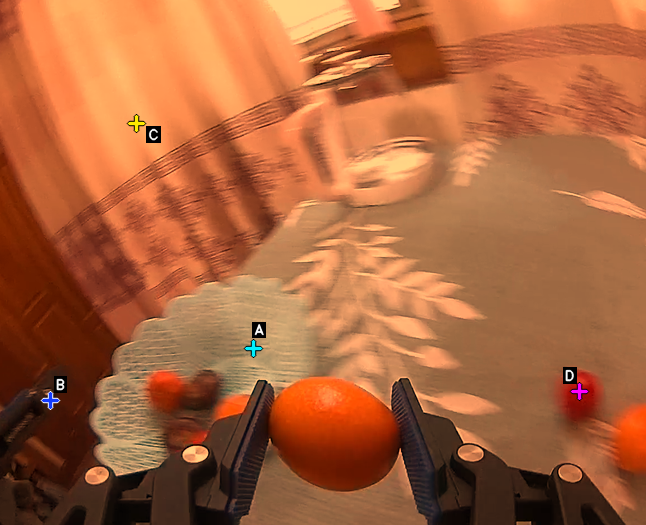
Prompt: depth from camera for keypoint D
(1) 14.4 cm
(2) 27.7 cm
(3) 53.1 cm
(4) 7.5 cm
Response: 1

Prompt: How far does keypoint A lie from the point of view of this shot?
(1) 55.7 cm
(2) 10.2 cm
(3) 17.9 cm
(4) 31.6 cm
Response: 4

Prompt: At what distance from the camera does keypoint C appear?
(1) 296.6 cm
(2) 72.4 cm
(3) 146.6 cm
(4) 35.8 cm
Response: 2

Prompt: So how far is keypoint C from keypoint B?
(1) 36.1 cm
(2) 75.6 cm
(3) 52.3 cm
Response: 2

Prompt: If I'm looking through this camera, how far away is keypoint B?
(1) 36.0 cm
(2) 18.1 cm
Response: 2

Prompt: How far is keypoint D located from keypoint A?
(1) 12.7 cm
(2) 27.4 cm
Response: 2

